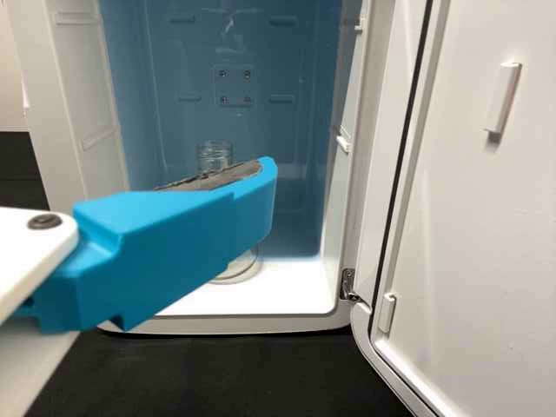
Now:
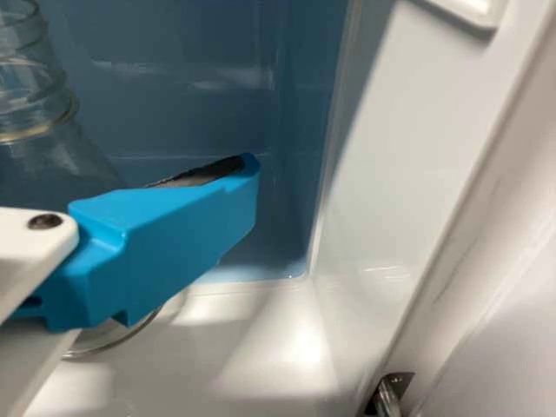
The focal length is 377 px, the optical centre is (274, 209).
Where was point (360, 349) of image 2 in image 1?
[336, 266]
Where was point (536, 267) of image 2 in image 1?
[367, 208]
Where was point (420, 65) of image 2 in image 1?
[342, 161]
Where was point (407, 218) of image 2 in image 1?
[342, 204]
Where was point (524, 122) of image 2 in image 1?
[357, 172]
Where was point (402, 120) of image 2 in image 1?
[340, 176]
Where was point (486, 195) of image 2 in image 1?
[355, 191]
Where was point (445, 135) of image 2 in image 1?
[346, 177]
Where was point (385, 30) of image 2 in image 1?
[336, 151]
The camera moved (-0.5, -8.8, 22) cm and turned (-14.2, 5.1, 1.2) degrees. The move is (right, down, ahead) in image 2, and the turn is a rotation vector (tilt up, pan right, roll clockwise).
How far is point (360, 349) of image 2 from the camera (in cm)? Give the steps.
In image 1: (336, 266)
Lens distortion: small
Corrected for the turn = (336, 266) rotated by (14.2, -5.1, -1.2) degrees = (302, 171)
Parallax in y = 171 - 349 = -178 px
Pixels from centre = 171 - 209 = -38 px
Depth = (focal length · move down - pixels from centre · move ahead) / parallax = (377 · (-8.8) - (-38) · 22) / (-178) = (-3317.6 - (-836)) / (-178) = -2481.6 / (-178) = 13.9 cm
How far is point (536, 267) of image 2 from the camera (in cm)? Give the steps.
In image 1: (367, 208)
Lens distortion: small
Corrected for the turn = (367, 208) rotated by (14.2, -5.1, -1.2) degrees = (333, 112)
Parallax in x = 333 - 536 = -203 px
Pixels from centre = 333 - 274 = 59 px
Depth = (focal length · move right - pixels from centre · move ahead) / parallax = (377 · (-0.5) - 59 · 22) / (-203) = (-188.5 - 1298) / (-203) = -1486.5 / (-203) = 7.3 cm
